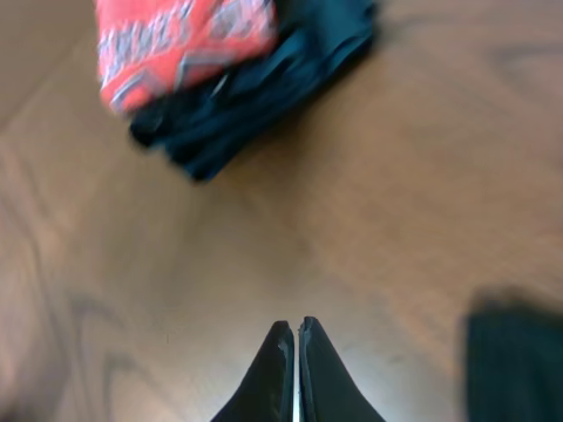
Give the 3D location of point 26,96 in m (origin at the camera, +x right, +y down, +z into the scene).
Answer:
(-0.470, -0.211, 0.710)

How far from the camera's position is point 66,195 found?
542mm

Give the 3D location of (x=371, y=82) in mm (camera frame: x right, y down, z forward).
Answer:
(89, -128, 375)

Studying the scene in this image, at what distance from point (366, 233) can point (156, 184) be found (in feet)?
0.885

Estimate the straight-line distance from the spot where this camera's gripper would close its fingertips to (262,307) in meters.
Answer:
0.249

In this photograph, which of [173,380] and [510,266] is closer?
[510,266]

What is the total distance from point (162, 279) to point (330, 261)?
186mm

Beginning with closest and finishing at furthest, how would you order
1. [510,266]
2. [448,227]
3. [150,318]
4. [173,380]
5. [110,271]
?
[510,266], [448,227], [173,380], [150,318], [110,271]

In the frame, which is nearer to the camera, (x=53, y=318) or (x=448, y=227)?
(x=448, y=227)

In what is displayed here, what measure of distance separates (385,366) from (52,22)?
0.765 meters

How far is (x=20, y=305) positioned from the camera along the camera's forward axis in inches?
19.55

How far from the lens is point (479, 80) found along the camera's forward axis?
32.4 centimetres

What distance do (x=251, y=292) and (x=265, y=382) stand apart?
29.0cm

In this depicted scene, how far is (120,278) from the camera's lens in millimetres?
433

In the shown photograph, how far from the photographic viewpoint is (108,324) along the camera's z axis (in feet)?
1.362

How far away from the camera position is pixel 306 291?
325 mm

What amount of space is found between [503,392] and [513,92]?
0.231 m

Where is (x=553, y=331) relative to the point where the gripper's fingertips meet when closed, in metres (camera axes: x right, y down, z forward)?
(0.171, 0.043, 0.141)

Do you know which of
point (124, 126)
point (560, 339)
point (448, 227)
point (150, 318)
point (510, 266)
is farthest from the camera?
point (124, 126)

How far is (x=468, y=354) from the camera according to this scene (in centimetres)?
25.4

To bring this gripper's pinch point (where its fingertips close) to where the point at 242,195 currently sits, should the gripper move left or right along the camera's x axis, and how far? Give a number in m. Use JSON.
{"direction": "left", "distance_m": 0.043}

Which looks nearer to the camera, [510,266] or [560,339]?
[560,339]

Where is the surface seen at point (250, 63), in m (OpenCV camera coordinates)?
(-0.029, -0.138, 0.356)

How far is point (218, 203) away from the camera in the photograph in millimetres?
407

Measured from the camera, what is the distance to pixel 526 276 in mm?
255

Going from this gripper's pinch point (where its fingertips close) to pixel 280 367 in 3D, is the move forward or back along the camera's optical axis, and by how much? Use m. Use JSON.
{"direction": "back", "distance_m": 0.026}

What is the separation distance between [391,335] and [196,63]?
0.292 m
